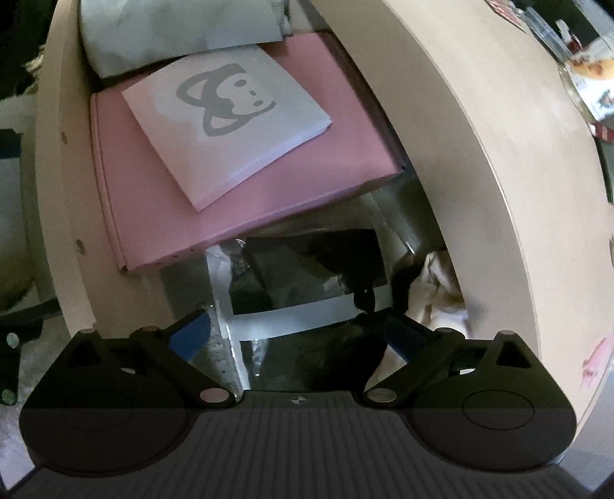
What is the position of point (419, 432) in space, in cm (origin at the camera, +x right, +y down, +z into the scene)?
(2.3, 3.6, 4.4)

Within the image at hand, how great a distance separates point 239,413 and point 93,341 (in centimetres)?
5.4

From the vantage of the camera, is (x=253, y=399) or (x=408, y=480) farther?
(x=253, y=399)

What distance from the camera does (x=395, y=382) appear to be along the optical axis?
0.062 metres

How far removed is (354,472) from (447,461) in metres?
0.017

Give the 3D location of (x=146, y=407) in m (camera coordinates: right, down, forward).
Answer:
(-0.033, 0.035, 0.048)

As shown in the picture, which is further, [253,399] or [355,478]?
[253,399]

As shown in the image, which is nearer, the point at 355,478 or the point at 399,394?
the point at 355,478

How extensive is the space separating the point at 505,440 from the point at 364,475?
2.9 cm

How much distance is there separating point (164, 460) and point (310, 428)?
0.093 feet

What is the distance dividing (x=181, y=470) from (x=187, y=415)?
0.016 meters

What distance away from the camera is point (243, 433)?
0.151ft

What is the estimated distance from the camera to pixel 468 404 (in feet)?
0.156

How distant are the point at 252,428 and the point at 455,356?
0.062 m

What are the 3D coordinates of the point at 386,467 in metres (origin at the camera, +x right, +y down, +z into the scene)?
(0.015, 0.038, 0.036)

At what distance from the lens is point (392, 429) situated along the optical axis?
0.149 feet

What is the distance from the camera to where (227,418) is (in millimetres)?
50

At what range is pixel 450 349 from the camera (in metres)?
0.073

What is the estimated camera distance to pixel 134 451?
0.036m

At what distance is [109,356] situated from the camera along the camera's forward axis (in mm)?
63

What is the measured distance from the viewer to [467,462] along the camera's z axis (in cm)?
3.3
